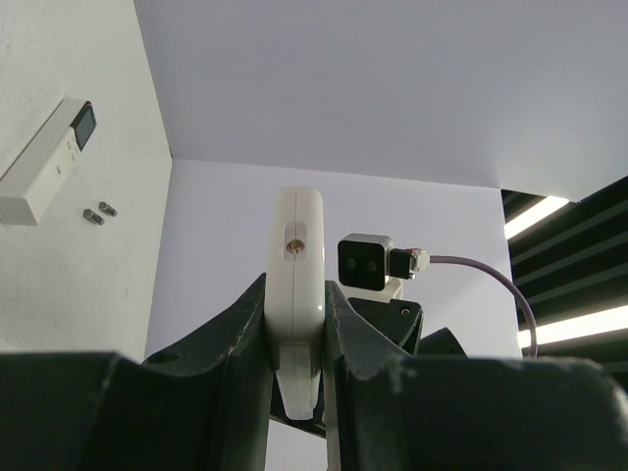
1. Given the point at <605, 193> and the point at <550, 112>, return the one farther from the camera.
The point at <605, 193>.
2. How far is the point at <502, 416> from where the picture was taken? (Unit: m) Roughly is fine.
0.03 meters.
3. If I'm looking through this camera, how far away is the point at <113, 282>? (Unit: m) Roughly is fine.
0.55 meters.
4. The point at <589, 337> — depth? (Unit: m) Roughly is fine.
1.75 meters.
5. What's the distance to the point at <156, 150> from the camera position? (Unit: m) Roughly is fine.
0.77 meters.
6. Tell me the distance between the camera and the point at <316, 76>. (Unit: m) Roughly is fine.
0.74 meters.
